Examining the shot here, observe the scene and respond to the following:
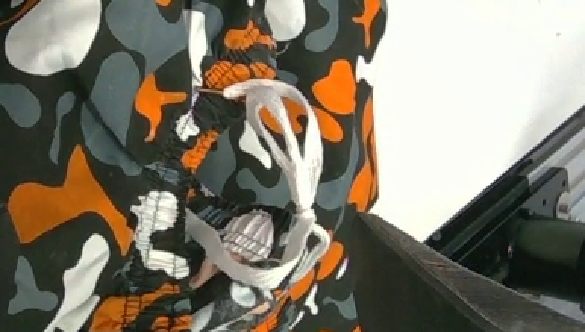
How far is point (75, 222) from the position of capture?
205mm

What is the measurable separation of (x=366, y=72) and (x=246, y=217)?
0.111 metres

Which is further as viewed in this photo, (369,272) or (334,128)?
(334,128)

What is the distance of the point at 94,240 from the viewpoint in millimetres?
212

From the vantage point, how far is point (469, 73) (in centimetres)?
49.8

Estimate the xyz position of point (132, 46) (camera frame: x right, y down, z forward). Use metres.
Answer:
(-0.053, -0.040, 0.211)

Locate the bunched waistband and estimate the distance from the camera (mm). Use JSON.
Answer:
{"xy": [178, 249], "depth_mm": 254}

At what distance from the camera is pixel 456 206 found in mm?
508

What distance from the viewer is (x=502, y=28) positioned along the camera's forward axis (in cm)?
52.7

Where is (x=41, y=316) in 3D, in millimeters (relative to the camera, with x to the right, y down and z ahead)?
(-79, 48, 200)

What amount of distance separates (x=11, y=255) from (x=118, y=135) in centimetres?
8.8

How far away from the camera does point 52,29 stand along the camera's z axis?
0.644ft

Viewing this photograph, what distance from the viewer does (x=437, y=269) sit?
4.28 inches

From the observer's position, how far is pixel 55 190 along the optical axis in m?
0.199

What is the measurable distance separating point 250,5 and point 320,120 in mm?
79

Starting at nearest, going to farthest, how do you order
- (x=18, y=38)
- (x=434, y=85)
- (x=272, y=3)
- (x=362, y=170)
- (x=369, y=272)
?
(x=369, y=272)
(x=18, y=38)
(x=272, y=3)
(x=362, y=170)
(x=434, y=85)

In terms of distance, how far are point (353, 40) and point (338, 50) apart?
13 millimetres
